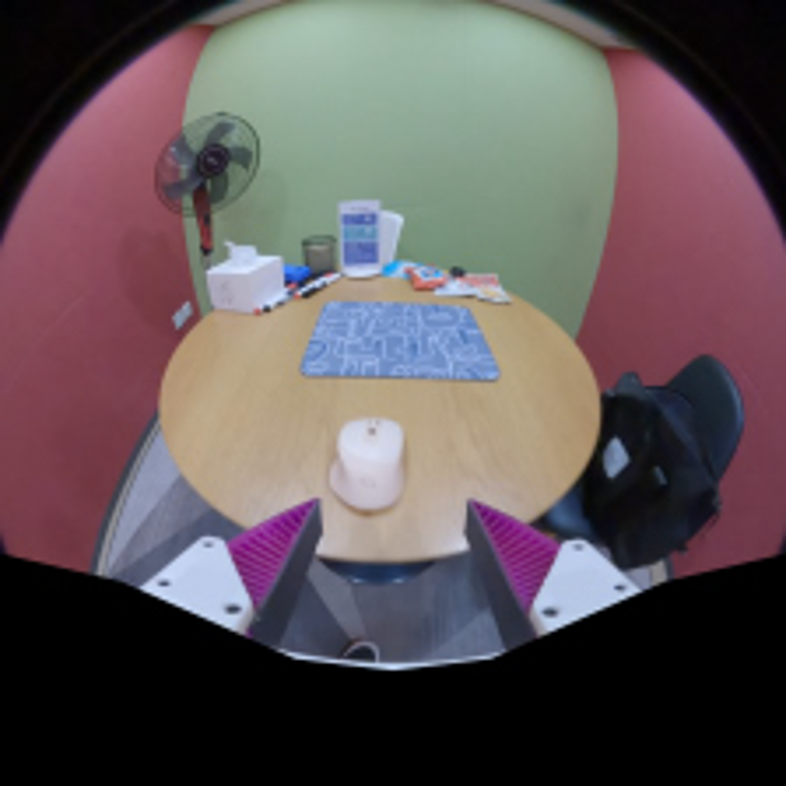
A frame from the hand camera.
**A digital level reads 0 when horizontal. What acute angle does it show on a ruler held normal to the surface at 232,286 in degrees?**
0°

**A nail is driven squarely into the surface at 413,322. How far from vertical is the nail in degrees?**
0°

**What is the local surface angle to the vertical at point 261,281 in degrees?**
2°

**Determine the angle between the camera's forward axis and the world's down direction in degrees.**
49°

